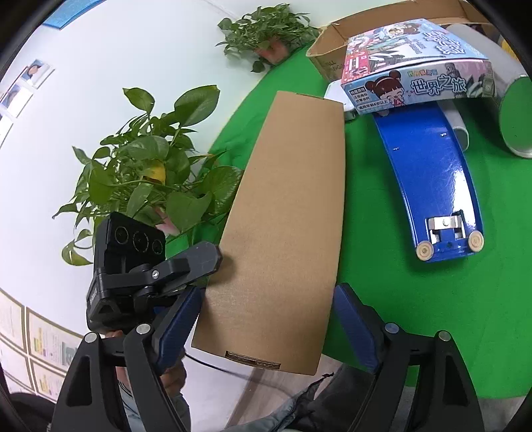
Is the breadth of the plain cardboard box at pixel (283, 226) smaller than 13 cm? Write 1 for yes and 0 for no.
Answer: 1
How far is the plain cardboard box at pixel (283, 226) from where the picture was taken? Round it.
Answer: 13 cm.
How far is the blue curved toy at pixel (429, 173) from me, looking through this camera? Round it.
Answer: 10 cm.
